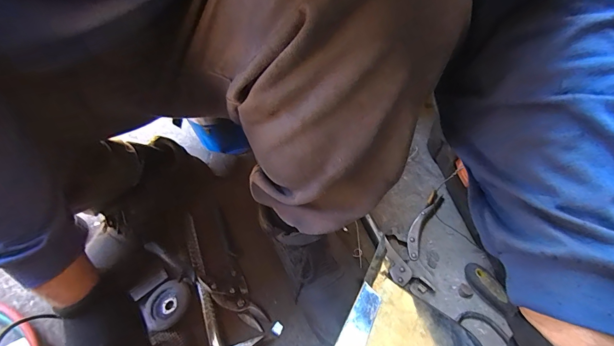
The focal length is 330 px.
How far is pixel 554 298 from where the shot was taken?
7.01 inches

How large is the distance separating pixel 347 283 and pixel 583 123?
37.6 centimetres

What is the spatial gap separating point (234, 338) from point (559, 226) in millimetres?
484

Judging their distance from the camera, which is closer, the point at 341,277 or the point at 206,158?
the point at 341,277

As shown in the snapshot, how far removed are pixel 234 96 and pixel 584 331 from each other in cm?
25.5

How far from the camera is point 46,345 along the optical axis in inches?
20.85

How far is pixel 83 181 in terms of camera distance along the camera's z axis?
0.446 metres

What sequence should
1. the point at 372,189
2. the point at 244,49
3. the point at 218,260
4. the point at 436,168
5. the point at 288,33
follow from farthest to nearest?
the point at 436,168, the point at 218,260, the point at 372,189, the point at 244,49, the point at 288,33

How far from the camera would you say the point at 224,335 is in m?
0.519

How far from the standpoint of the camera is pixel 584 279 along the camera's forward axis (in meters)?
0.169

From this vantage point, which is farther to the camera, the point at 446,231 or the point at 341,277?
the point at 446,231

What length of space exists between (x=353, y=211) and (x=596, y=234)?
19.8cm

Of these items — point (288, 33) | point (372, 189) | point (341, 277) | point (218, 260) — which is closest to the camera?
point (288, 33)

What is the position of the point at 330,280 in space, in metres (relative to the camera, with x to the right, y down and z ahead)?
(0.035, 0.163, 0.488)

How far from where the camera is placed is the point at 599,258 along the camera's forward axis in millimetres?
164

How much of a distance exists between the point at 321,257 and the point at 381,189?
22.4 cm

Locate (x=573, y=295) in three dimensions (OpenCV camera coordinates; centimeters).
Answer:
(14.4, 6.6, 17.2)

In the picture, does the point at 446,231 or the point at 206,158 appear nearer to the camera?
the point at 446,231

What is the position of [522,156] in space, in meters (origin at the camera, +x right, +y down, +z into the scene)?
(0.137, -0.010, 0.208)

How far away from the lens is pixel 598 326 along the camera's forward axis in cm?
16.2

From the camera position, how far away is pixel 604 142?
0.598 feet

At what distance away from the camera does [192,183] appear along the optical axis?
1.991 ft

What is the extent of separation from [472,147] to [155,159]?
0.512 metres
